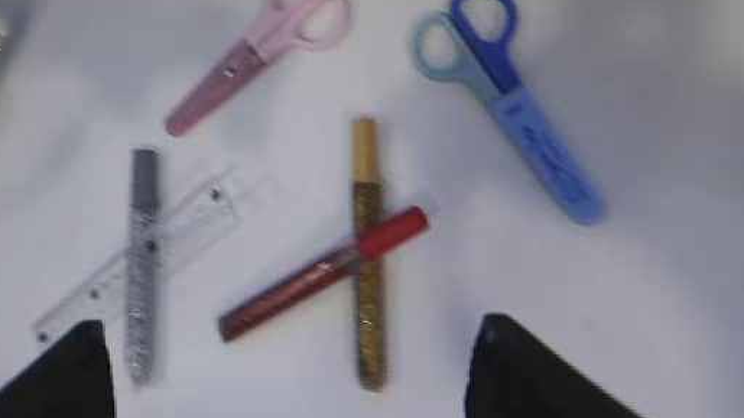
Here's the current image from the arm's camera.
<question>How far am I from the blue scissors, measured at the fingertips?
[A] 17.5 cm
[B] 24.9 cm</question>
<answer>B</answer>
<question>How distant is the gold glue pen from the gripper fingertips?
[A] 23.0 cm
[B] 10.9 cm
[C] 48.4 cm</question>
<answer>A</answer>
